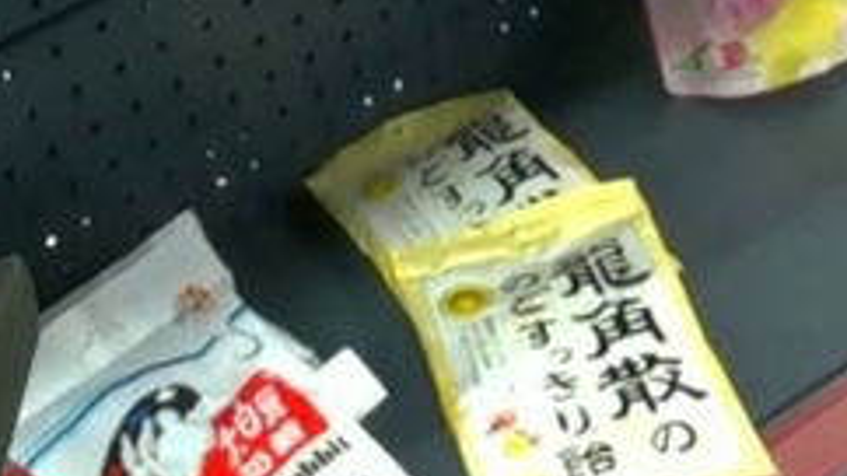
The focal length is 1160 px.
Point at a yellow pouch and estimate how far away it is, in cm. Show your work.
Location: (600, 425)
Edges: (444, 409), (696, 324)
Size in the image = sqrt((696 - 444)^2 + (409 - 324)^2) = 266 px
Actual size: about 12.4 cm
Depth = focal length * actual size / size in the image = 1160 * 12.4 / 266 = 54.1 cm
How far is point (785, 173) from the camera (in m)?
0.628
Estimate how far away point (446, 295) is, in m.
0.584
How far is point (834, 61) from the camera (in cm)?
66.2
